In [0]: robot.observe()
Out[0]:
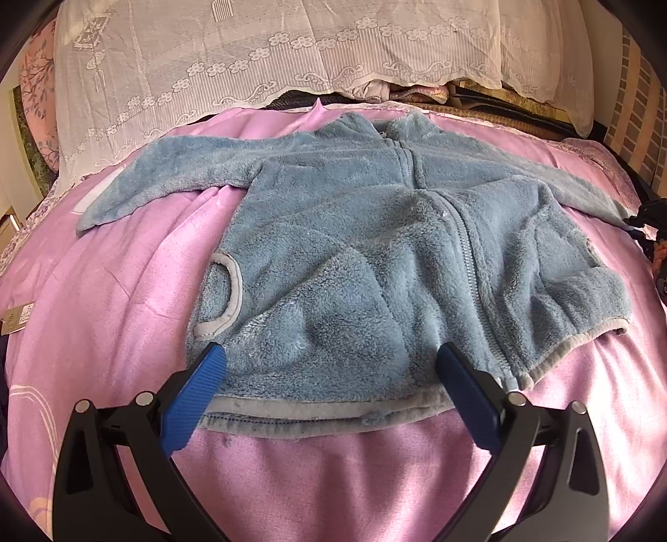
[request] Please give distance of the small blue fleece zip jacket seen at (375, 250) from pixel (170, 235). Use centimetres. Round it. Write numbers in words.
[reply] seventeen centimetres
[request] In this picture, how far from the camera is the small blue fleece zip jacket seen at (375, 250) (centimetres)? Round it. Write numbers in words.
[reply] fifteen centimetres
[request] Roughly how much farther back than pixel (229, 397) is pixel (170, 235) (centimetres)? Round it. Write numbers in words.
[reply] eight centimetres
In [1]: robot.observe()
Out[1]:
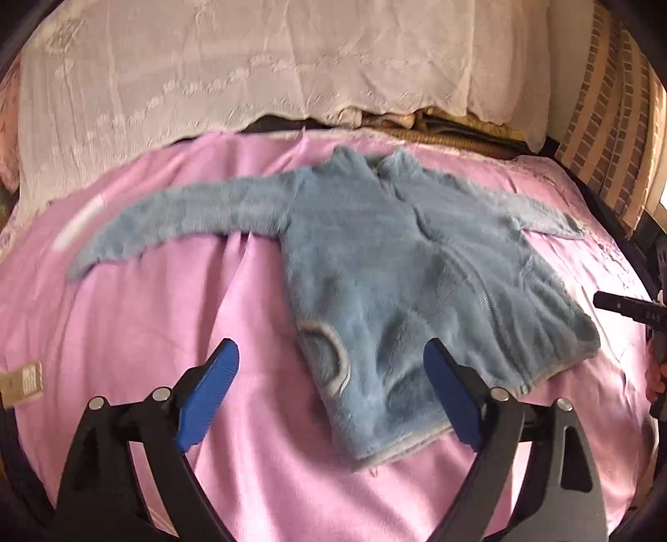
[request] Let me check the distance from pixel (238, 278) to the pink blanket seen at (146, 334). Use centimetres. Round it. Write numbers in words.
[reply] ten centimetres
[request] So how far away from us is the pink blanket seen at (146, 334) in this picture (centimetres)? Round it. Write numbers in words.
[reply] seventeen centimetres
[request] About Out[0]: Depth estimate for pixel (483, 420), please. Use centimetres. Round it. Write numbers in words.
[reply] six centimetres
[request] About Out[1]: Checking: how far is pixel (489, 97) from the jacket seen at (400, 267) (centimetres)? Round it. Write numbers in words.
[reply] seventy-two centimetres
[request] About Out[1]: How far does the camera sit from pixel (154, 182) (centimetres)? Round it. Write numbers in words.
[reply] thirty-seven centimetres
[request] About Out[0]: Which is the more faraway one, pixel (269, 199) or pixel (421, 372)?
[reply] pixel (269, 199)
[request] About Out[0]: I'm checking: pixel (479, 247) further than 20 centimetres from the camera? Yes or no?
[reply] no
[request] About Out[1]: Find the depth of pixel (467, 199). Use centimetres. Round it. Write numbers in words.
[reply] thirty-five centimetres
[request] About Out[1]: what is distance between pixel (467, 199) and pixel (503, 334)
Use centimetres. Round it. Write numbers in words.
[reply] twenty-four centimetres
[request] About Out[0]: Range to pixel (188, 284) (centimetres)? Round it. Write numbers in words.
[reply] seventeen centimetres
